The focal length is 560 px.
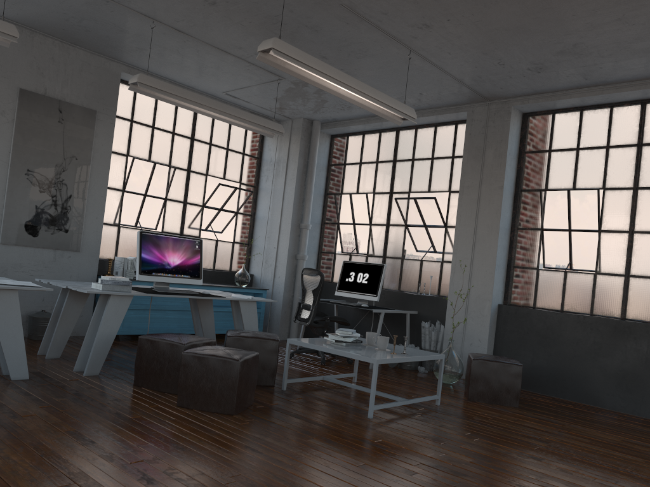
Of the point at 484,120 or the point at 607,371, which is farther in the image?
the point at 484,120

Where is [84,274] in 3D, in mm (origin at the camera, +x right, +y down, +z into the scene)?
(-2797, 175, 6533)

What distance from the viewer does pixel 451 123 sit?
7272 mm

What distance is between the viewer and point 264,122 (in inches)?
249

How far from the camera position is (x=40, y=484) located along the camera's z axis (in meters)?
2.44

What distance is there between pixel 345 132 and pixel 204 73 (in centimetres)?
244

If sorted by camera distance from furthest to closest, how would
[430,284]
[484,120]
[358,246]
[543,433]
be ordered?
[358,246]
[430,284]
[484,120]
[543,433]

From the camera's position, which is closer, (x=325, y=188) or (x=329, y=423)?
(x=329, y=423)

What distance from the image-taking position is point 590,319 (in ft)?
19.0

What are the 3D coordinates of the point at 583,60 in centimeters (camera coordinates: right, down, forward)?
(239, -184, 521)

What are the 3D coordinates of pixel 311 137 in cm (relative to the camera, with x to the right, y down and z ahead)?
(-19, -179, 830)

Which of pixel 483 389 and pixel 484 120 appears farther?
pixel 484 120

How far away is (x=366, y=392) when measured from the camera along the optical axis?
5.11m

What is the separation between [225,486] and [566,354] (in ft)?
14.6

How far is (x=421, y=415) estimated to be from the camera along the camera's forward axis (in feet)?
14.8

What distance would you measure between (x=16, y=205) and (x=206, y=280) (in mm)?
2739

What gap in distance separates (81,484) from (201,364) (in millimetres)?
1463

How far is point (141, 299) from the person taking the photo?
6637 mm

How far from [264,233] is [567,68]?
15.6ft

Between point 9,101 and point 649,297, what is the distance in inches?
268

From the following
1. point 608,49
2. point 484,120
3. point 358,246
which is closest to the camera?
point 608,49

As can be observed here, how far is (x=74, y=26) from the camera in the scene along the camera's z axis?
18.8ft

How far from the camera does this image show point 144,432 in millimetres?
3290
